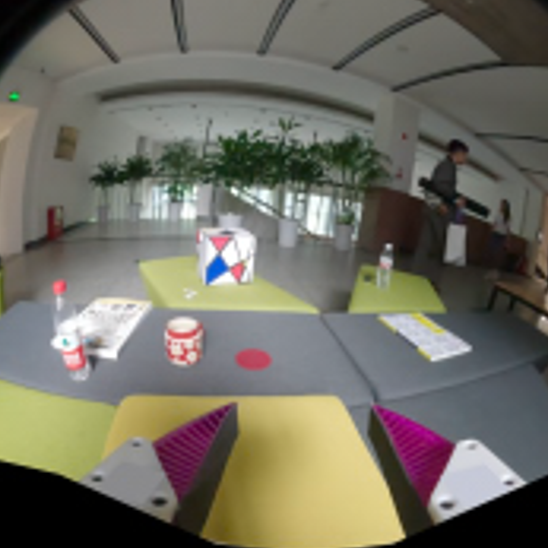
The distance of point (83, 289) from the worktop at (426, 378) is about 7.9 ft.
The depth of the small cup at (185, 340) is 2.0 ft.
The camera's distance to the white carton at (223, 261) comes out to 3.7 ft.
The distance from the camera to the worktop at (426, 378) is 2.1 ft.
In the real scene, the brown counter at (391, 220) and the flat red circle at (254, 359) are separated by 14.8 ft, point to point.
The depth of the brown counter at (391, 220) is 14.8 ft.
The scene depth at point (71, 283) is 6.6 ft.
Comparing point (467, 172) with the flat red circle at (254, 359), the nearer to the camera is the flat red circle at (254, 359).
